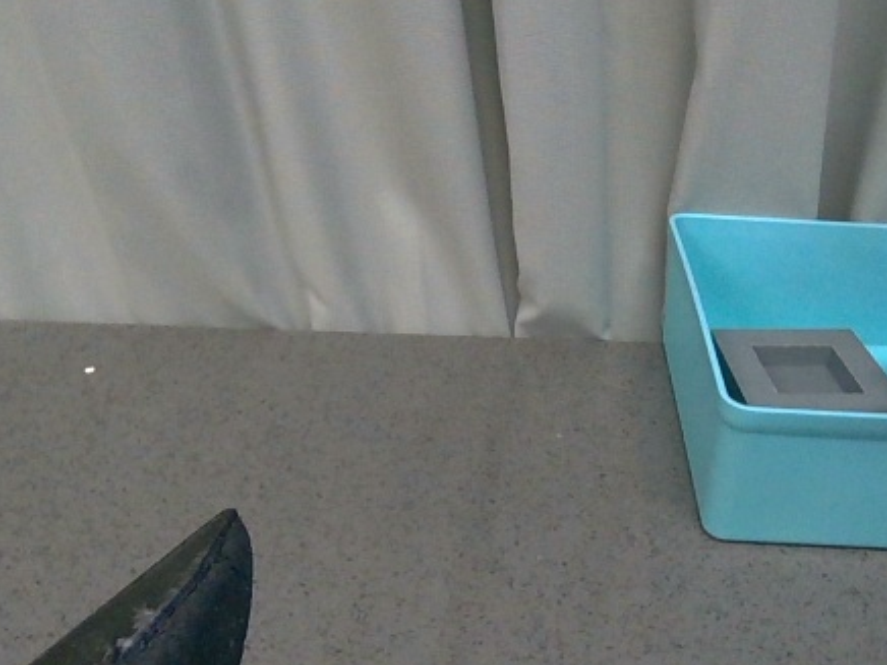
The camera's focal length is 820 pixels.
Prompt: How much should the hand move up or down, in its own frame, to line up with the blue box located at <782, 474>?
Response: 193 mm down

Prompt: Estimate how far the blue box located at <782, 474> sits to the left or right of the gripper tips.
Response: 139 mm to the right

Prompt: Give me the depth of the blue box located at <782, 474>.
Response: 433 mm

